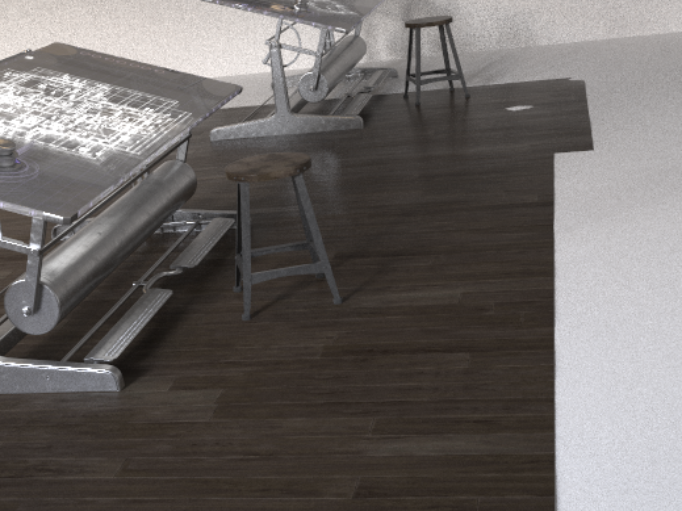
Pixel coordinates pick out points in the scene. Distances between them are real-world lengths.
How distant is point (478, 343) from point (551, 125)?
3.10 meters

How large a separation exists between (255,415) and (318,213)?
2.11 meters

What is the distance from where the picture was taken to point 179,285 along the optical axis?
463 centimetres

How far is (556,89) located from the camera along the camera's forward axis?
24.7 feet

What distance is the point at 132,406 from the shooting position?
356 cm

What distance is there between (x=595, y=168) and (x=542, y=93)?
198 centimetres

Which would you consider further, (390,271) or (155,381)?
(390,271)

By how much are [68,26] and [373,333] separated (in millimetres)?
6929

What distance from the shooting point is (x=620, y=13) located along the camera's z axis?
9.18 m

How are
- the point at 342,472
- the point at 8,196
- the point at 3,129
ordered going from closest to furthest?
the point at 342,472, the point at 8,196, the point at 3,129

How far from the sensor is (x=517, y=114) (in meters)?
6.95

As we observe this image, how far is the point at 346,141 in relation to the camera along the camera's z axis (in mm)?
6819

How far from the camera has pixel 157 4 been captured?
978cm

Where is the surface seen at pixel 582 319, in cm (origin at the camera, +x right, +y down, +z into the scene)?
(78, 21, 383)

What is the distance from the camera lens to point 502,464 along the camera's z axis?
298cm

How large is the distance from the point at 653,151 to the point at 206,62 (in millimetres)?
5030

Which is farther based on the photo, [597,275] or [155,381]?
[597,275]

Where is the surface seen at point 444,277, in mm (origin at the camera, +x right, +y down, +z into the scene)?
(384, 82, 4357)

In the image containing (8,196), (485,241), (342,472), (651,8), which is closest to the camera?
(342,472)

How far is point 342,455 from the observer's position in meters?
3.11

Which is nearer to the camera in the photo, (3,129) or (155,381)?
(155,381)

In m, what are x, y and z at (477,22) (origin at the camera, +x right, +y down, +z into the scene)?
(1.09, -1.87, 9.39)

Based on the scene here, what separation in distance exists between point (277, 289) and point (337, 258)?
38 cm
